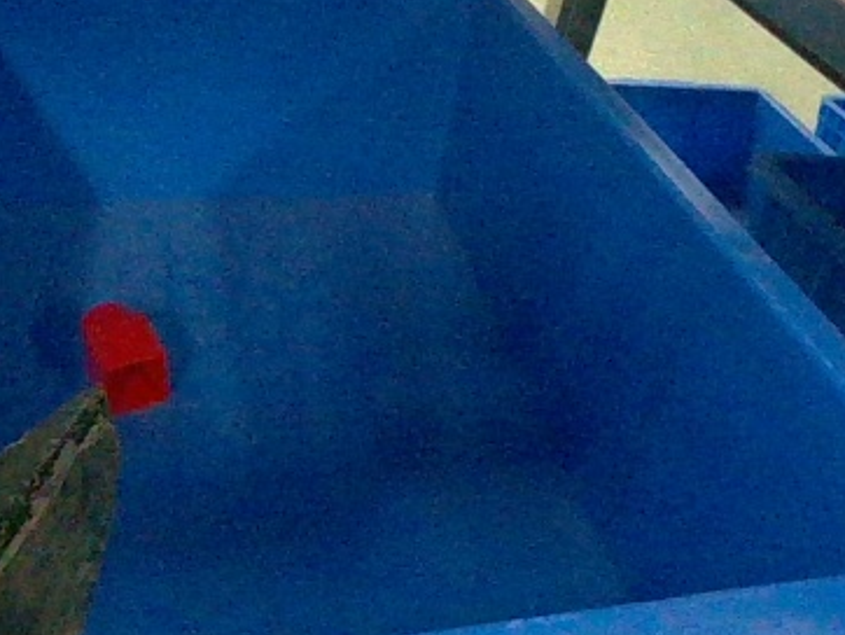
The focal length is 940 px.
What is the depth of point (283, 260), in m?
0.599
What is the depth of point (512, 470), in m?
0.473
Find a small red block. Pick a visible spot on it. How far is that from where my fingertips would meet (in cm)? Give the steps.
Where the fingertips would meet: pixel (507, 431), depth: about 10.1 cm
Small red block: pixel (129, 358), depth: about 45.6 cm
Ahead = object depth - fingertip depth = 45.6 - 10.1 = 35.5 cm
Right of the fingertips: about -15.3 cm
Down from the fingertips: about 4.5 cm
Distance = sqrt(ahead^2 + right^2 + down^2) = sqrt(35.5^2 + (-15.3)^2 + 4.5^2) = 38.9 cm
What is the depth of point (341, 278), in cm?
58.9
